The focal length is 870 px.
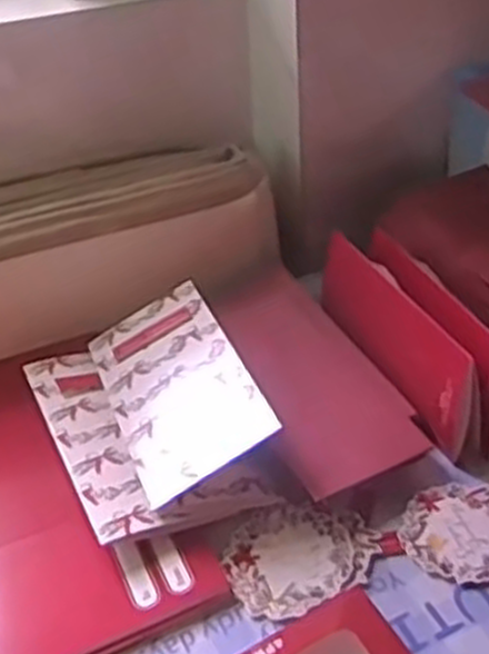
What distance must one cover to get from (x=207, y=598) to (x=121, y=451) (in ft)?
0.353

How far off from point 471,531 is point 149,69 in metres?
0.605

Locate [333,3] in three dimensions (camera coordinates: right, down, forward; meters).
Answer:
(0.069, -0.249, 0.649)

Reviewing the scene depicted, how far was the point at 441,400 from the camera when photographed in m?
0.555

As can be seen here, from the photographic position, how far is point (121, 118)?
94.2cm

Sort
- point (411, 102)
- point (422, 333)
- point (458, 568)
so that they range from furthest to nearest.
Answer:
point (411, 102)
point (422, 333)
point (458, 568)

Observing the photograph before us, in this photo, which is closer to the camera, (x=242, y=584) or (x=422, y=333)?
(x=242, y=584)

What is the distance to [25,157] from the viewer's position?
0.709 metres

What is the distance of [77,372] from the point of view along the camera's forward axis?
2.025 ft

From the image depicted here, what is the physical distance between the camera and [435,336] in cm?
54.9

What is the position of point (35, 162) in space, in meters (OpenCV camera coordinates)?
(-0.167, -0.132, 0.700)

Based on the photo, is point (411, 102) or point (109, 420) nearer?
point (109, 420)

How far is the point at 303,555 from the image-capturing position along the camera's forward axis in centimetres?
51.7

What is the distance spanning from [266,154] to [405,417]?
288 millimetres

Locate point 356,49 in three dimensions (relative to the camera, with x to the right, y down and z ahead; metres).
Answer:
(0.089, -0.222, 0.677)

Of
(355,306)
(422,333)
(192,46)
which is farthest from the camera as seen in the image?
(192,46)

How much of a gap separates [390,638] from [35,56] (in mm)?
711

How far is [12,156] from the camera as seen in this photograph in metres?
0.716

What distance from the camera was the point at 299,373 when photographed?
59.9cm

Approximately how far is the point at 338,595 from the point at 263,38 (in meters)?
0.429

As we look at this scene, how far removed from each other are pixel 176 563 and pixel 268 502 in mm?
68

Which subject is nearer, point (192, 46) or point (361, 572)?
point (361, 572)

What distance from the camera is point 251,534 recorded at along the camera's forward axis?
21.06 inches
